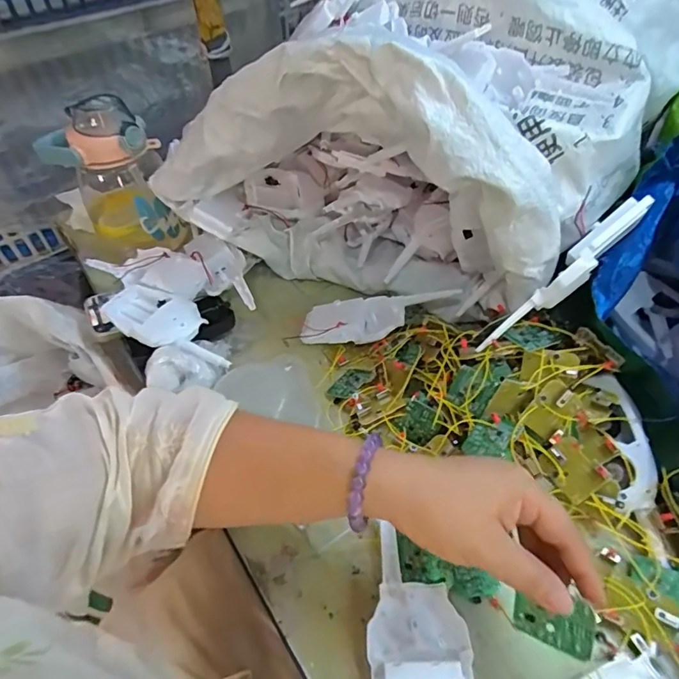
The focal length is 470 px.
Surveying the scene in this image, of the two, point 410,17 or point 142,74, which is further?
point 142,74

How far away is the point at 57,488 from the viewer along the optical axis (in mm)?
252

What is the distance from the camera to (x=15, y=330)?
2.054ft

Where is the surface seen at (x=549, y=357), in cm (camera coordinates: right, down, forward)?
(17.0, 1.5, 38.0)

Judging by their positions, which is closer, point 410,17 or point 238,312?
point 410,17

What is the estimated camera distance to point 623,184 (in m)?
0.396

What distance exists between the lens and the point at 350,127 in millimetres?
494

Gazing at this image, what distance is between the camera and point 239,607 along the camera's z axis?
44.8cm

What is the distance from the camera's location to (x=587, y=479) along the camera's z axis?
35.3 cm

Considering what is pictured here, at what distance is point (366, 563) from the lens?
0.349 metres

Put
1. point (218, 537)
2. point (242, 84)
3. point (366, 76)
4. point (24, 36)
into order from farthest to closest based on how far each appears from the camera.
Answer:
point (24, 36) → point (218, 537) → point (242, 84) → point (366, 76)

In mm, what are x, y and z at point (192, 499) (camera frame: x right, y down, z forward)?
(-93, 102, 299)

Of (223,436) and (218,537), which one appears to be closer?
(223,436)

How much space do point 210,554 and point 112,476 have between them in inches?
9.44

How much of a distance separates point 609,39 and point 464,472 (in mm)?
356

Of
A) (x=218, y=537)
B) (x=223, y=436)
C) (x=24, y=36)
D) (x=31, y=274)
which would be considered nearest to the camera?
(x=223, y=436)

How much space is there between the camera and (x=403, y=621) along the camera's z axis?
317 mm

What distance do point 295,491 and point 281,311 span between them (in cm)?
27.7

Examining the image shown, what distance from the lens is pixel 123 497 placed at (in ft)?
0.974

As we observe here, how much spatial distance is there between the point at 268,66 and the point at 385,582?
39.0 centimetres

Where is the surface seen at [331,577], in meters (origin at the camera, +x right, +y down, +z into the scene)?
(-0.006, 0.174, 0.343)

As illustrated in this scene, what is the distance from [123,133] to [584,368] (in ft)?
1.689

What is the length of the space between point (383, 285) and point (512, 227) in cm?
19.0
